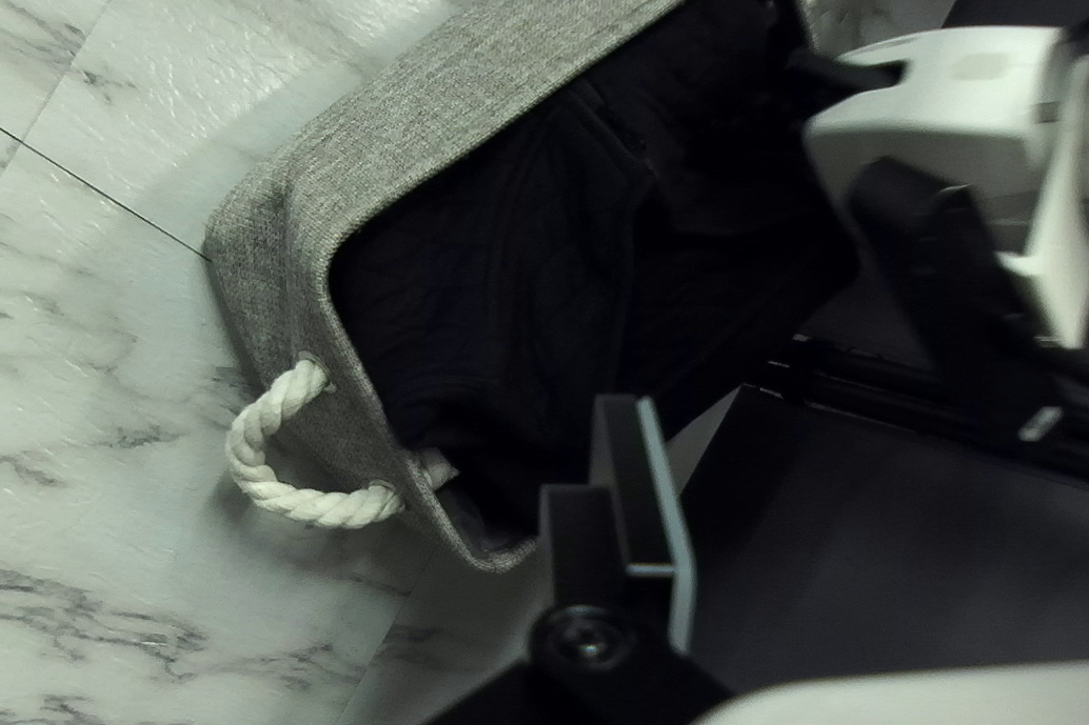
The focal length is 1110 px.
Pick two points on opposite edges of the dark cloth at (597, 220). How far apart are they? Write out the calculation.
Actual size ≈ 16.8 cm
Edges: (523, 115), (722, 395)
Size in pixels = sqrt((722 - 523)^2 + (395 - 115)^2) = 344 px
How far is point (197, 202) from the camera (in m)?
0.536
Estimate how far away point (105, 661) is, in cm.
56.6
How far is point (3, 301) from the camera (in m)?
0.501
